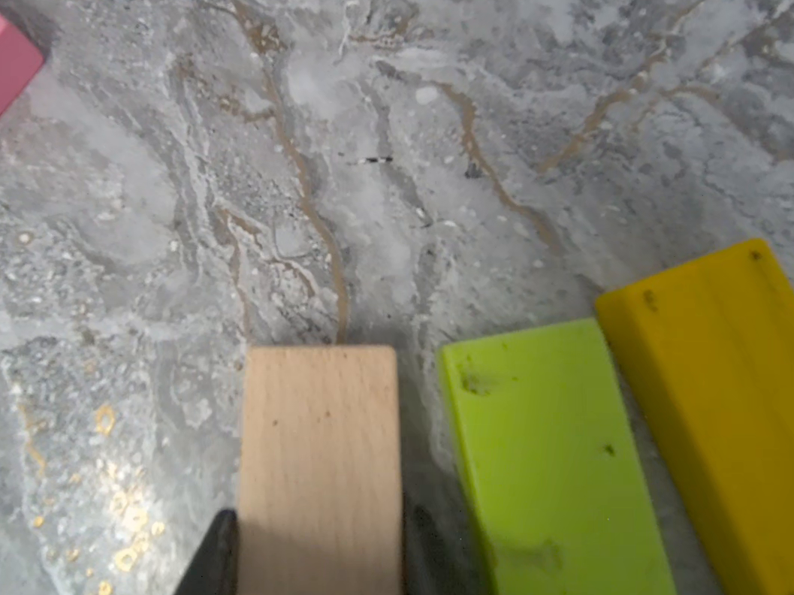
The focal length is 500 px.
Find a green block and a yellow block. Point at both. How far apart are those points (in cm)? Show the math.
Green block: pixel (554, 514), depth ≈ 8.6 cm
Yellow block: pixel (765, 436), depth ≈ 8.7 cm
Gap in the image plane ≈ 3.9 cm
Depth gap = 8.7 - 8.6 = 0.1 cm
Distance = √(gap in the image plane² + depth gap²) = √(3.9² + 0.1²) = 3.9 cm
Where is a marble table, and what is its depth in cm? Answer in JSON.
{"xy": [406, 45], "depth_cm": 12.3}
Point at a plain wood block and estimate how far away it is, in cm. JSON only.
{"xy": [319, 436], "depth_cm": 8.9}
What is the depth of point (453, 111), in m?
0.118
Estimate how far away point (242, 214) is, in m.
0.116
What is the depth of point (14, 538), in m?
0.103
